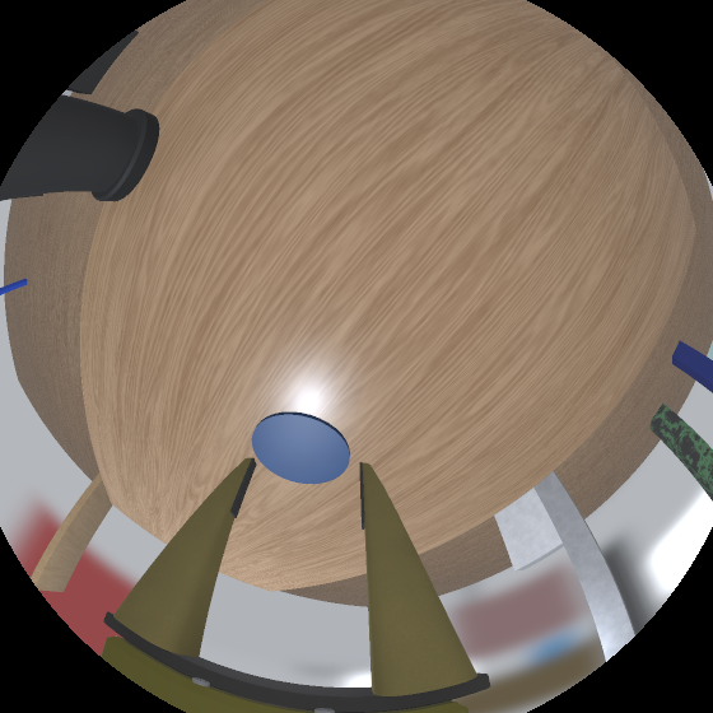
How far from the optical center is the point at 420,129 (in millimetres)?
106

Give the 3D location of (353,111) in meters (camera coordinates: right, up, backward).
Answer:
(-0.002, 0.158, -0.102)

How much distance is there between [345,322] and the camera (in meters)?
0.16

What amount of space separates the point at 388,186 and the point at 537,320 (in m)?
0.15

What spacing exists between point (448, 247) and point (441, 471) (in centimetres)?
20.6

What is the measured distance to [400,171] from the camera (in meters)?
0.12

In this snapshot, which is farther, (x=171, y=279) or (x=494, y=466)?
(x=494, y=466)

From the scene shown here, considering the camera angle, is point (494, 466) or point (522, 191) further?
point (494, 466)

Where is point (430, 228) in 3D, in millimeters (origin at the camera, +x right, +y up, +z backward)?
(47, 80, -135)

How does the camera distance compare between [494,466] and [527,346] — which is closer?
[527,346]

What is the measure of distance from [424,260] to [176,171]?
199 millimetres

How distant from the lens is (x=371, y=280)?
15.0cm

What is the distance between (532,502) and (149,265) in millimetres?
2064

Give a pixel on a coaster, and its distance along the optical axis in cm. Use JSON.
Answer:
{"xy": [301, 447], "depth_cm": 20.3}

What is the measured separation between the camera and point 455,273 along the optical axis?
146 mm

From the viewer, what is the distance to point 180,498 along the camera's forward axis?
0.28 m

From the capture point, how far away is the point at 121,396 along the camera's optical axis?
198mm

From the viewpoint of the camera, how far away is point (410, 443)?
0.20 m
